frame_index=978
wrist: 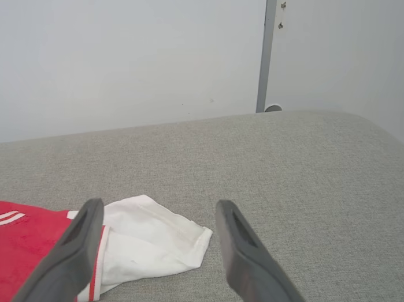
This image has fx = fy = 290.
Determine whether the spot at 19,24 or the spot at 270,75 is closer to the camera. the spot at 19,24
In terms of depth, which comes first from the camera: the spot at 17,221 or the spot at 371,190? the spot at 17,221
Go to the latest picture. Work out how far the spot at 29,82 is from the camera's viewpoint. 54.0cm
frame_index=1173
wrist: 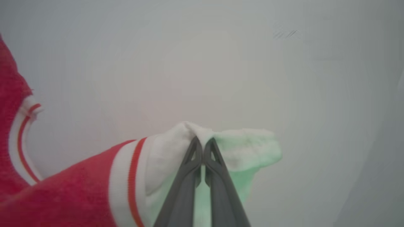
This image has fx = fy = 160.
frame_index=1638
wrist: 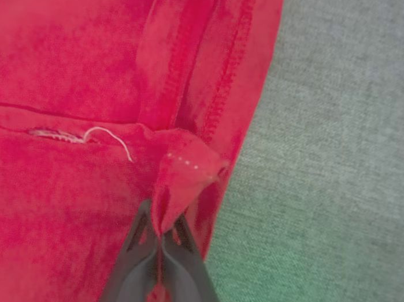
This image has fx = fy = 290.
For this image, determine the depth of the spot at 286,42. 11.7cm
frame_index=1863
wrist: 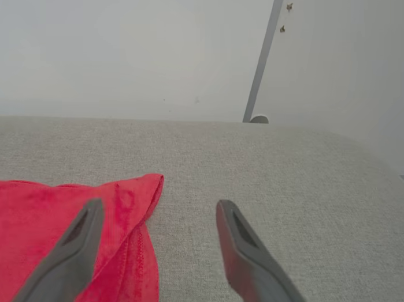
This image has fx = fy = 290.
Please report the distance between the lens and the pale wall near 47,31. 43.4cm
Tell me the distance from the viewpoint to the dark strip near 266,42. 54.0cm
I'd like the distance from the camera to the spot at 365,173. 36.2cm
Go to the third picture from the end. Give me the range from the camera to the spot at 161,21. 28.3cm
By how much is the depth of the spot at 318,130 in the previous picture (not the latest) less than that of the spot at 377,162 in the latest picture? 27.5cm
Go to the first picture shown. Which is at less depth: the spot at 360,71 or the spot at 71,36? the spot at 71,36
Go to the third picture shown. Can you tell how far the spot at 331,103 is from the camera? 11.6cm
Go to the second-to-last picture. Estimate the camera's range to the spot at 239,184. 10.9cm
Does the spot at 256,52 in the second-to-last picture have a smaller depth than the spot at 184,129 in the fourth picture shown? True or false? true
